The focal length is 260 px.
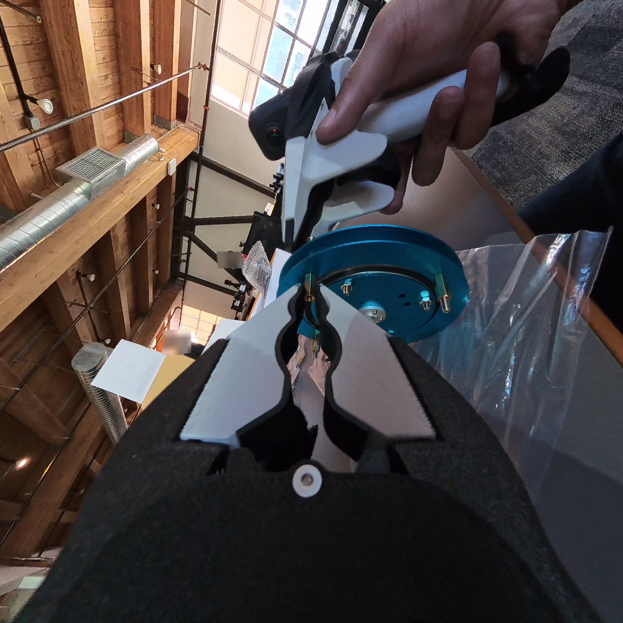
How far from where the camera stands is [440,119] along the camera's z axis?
6.06 inches

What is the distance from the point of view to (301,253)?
0.487 ft

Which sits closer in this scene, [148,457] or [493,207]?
[148,457]

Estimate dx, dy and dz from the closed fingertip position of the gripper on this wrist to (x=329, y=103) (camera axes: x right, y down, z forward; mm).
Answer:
(12, -123, 21)

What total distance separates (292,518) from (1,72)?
13.688ft

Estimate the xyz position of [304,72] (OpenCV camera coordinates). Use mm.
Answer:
(-4, -153, 167)

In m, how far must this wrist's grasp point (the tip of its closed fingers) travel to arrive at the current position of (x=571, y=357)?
0.13

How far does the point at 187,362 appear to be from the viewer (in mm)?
1443

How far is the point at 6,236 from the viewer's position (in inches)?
88.87

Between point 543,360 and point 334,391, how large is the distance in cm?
11.6

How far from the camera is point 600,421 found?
10.1 centimetres

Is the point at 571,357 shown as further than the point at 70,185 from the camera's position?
No

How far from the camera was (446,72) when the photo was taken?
0.16 metres

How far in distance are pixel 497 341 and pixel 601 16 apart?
1725mm

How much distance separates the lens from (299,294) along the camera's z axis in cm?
12.2

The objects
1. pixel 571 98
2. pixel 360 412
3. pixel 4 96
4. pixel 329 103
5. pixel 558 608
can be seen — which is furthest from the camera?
pixel 4 96

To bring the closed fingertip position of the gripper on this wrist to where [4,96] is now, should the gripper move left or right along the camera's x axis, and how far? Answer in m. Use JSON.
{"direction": "left", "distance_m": 2.510}

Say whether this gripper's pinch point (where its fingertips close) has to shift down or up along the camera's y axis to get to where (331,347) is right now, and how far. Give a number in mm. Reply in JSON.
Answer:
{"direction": "down", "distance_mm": 29}

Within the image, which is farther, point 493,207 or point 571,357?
point 493,207

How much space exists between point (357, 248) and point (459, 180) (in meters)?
0.16

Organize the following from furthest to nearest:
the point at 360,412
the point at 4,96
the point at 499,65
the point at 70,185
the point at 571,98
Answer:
1. the point at 70,185
2. the point at 4,96
3. the point at 571,98
4. the point at 499,65
5. the point at 360,412

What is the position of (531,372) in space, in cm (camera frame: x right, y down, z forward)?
(10.7, 3.0, 12.7)

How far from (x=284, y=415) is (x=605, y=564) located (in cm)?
12.3

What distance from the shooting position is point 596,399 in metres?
0.10

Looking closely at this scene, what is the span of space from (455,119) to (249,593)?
217 millimetres

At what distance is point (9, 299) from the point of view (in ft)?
7.89

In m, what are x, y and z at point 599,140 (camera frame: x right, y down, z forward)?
(0.945, -0.561, 0.858)
